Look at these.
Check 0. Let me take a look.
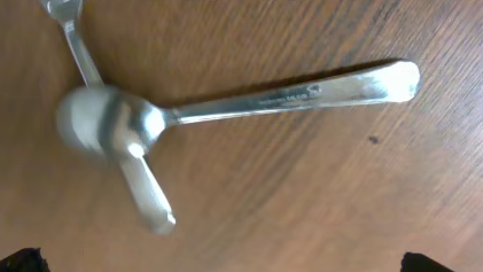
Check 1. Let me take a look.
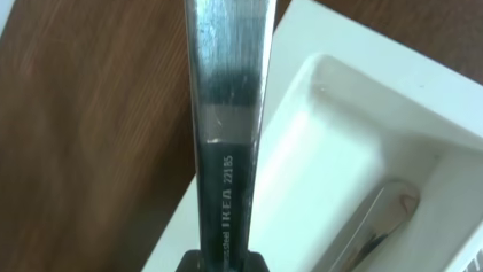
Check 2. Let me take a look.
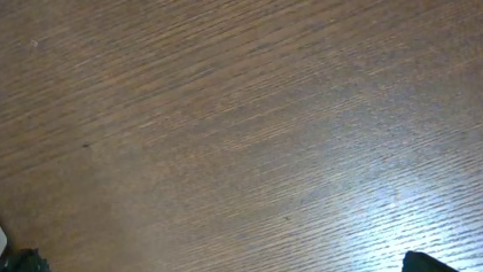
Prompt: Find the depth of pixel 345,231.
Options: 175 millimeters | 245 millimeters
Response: 245 millimeters

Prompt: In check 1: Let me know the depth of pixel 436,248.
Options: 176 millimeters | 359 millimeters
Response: 176 millimeters

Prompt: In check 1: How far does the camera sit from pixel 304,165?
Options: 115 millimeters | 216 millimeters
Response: 216 millimeters

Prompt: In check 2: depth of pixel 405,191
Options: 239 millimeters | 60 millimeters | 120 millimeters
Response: 239 millimeters

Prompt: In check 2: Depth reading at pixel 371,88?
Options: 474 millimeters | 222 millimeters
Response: 222 millimeters

